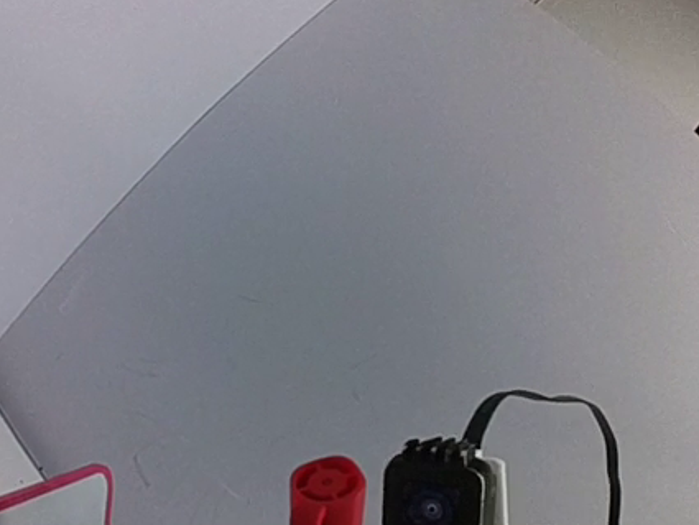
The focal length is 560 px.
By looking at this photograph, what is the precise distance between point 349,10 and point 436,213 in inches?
13.66

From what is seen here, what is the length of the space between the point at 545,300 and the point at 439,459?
1.671 feet

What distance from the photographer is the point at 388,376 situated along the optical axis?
648mm

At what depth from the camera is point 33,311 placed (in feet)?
2.392

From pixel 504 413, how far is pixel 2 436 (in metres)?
0.644

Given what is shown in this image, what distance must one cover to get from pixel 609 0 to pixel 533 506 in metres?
1.441

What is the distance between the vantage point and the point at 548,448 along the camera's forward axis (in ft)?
1.965

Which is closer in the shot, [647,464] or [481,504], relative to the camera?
[481,504]

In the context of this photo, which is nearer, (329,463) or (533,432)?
(329,463)

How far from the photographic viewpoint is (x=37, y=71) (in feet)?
1.632

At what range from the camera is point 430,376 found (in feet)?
2.102

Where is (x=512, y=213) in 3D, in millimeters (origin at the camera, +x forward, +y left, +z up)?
(675, -202, 62)

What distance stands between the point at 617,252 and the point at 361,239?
12.71 inches

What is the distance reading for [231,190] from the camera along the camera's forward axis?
73.4cm

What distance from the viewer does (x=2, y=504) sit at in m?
0.221

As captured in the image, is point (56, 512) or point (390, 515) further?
point (56, 512)

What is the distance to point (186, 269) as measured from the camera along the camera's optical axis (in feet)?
2.345

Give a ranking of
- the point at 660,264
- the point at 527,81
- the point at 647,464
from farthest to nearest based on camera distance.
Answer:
the point at 527,81, the point at 660,264, the point at 647,464

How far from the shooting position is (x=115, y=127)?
65.0 centimetres

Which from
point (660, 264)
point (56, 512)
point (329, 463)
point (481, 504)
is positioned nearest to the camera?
point (329, 463)

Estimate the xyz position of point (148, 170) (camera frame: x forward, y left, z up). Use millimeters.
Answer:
(757, 284, 134)

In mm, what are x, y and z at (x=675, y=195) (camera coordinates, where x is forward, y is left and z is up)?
(650, -427, 94)

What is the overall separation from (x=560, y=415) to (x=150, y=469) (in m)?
0.513
